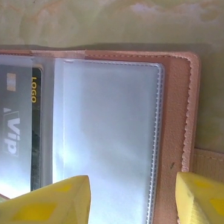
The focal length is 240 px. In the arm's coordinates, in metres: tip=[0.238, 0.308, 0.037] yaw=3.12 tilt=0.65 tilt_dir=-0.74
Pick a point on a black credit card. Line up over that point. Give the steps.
Black credit card: at (14, 128)
Spot straight below the gripper: (152, 170)
Gap right in the picture ~ -0.093 m
Gap up in the picture ~ 0.014 m
Picture right, in the arm's axes = (cos(yaw), sin(yaw)) = (cos(3.12), sin(3.12)) = (-1.000, 0.022)
Picture up, in the arm's axes = (-sin(yaw), cos(yaw)) = (-0.022, -1.000)
Move = gap right * picture right + gap up * picture up = -0.093 * (-1.000, 0.022) + 0.014 * (-0.022, -1.000) = (0.093, -0.016) m
New position = tip + move = (0.238, 0.308) + (0.093, -0.016) = (0.331, 0.292) m
Length of the move = sqrt(0.093**2 + (-0.016)**2) = 0.094 m
Already lined up (within 0.02 m)? 0.094 >= 0.02, so no
